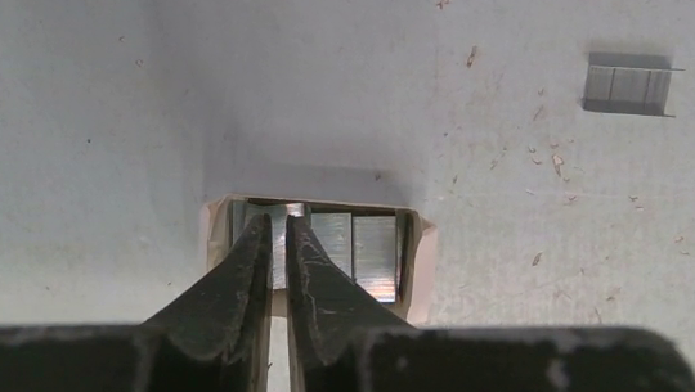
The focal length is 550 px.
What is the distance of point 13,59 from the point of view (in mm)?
151

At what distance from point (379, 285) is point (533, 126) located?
63 mm

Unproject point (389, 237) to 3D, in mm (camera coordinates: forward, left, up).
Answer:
(161, -11, -12)

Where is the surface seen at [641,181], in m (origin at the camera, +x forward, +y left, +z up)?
(0.167, -0.083, 0.004)

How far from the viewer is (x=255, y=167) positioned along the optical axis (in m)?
0.162

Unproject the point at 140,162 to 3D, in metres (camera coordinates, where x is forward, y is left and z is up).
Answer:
(0.160, 0.062, 0.010)

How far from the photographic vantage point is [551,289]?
0.174 m

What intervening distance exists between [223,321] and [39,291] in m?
0.121

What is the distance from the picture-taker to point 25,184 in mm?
160

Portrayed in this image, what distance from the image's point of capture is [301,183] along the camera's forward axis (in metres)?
0.163

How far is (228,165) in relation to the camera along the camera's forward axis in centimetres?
16.1

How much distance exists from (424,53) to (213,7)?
0.061m

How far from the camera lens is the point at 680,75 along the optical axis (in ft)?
0.524

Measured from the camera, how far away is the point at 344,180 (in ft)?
0.537

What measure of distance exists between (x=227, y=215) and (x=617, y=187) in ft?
0.368

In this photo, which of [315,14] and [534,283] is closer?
[315,14]

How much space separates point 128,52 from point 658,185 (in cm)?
15.7

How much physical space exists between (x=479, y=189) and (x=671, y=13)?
0.069m

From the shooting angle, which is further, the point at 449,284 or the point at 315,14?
the point at 449,284

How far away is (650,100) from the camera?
0.529 feet
